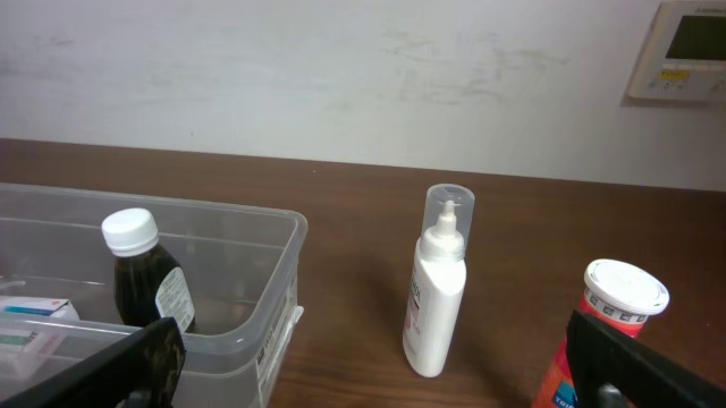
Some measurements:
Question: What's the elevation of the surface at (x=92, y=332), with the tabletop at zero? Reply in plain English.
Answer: Its height is 9.5 centimetres.

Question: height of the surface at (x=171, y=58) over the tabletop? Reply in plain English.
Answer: Its height is 15.6 centimetres.

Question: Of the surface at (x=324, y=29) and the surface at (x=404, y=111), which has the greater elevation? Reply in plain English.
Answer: The surface at (x=324, y=29) is higher.

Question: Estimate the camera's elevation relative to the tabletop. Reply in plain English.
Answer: The camera is at 24.8 centimetres.

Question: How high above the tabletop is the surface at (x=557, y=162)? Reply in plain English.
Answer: Its height is 2.9 centimetres.

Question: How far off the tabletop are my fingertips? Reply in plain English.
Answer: I'd estimate 17.2 centimetres.

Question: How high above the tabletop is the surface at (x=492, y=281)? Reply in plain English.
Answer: It's 0.0 centimetres up.

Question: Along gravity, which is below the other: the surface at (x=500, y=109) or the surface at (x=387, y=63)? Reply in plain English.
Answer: The surface at (x=500, y=109) is lower.

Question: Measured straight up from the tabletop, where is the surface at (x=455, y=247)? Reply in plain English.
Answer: It's 11.1 centimetres up.

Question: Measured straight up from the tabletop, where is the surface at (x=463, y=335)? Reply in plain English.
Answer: Its height is 0.0 centimetres.

